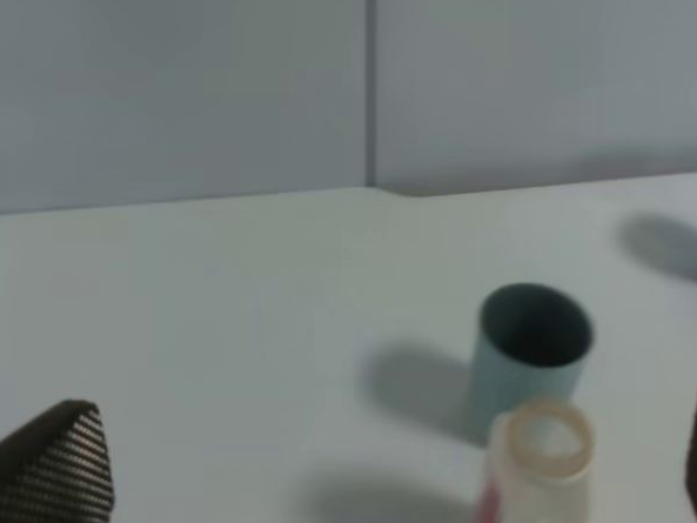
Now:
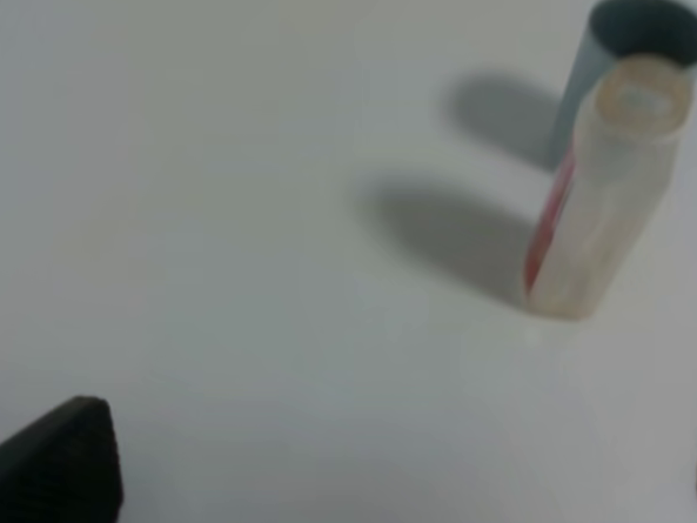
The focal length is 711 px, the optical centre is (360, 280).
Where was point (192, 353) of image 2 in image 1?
out of view
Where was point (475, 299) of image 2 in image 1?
out of view
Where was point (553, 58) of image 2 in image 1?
[447, 315]
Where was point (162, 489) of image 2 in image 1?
out of view
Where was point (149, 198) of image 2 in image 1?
out of view
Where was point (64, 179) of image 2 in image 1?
out of view
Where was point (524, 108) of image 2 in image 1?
[432, 376]
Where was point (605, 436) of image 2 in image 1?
out of view
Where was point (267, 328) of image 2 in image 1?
out of view
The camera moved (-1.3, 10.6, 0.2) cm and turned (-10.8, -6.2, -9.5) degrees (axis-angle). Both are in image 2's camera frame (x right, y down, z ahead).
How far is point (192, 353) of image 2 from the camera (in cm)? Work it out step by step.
In image 1: out of view, so can't triangulate
Depth by eye ≈ 38.6 cm
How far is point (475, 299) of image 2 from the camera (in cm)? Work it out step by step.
In image 1: out of view, so can't triangulate
Depth by eye ≈ 41.3 cm
